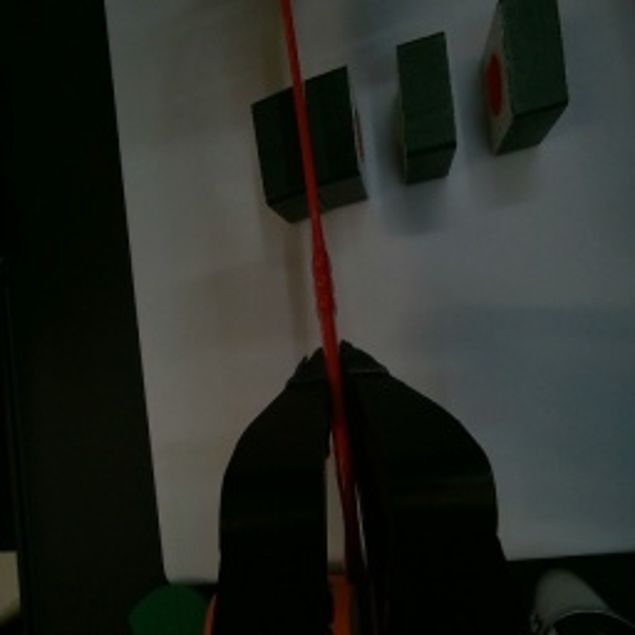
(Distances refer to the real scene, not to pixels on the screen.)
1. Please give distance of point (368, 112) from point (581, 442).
approx. 15.8 cm
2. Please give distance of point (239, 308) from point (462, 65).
approx. 15.1 cm
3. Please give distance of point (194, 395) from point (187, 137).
approx. 11.5 cm
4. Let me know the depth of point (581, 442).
approx. 17.6 cm
